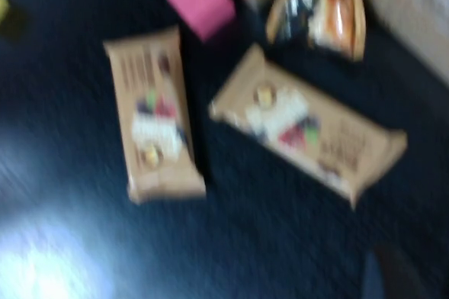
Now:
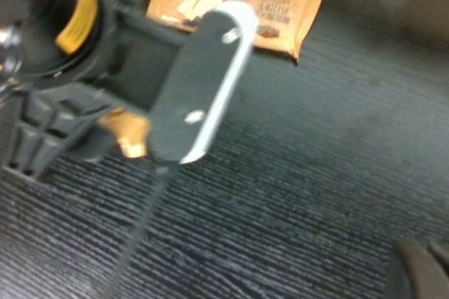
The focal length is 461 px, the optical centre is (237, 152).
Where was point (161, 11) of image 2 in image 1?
[230, 99]
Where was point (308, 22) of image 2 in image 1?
[377, 172]
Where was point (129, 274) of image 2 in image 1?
out of view
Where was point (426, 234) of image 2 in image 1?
out of view
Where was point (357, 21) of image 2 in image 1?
[432, 188]
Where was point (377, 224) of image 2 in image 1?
out of view
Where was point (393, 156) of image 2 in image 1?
out of view
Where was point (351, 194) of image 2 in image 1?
out of view
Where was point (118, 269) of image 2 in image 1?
out of view
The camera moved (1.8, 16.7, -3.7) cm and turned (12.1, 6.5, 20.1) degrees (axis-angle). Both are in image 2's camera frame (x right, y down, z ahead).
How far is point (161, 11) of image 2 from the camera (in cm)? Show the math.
Match in image 1: (230, 99)
Lens distortion: small
With the camera's turn undone = (230, 99) rotated by (-12.1, -6.5, -20.1) degrees = (177, 210)
Shift in y = 210 - 11 = 199 px
Pixels from centre = 210 - 152 = 58 px
Depth = (focal length · move down - pixels from centre · move ahead) / shift = (461 · 16.7 - 58 · (-3.7)) / 199 = (7698.7 - (-214.6)) / 199 = 7913.3 / 199 = 39.8 cm
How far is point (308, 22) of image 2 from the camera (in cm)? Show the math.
Match in image 1: (377, 172)
Lens distortion: small
With the camera's turn undone = (377, 172) rotated by (-12.1, -6.5, -20.1) degrees = (340, 227)
Shift in y = 227 - 22 = 205 px
Pixels from centre = 227 - 152 = 75 px
Depth = (focal length · move down - pixels from centre · move ahead) / shift = (461 · 16.7 - 75 · (-3.7)) / 205 = (7698.7 - (-277.5)) / 205 = 7976.2 / 205 = 38.9 cm
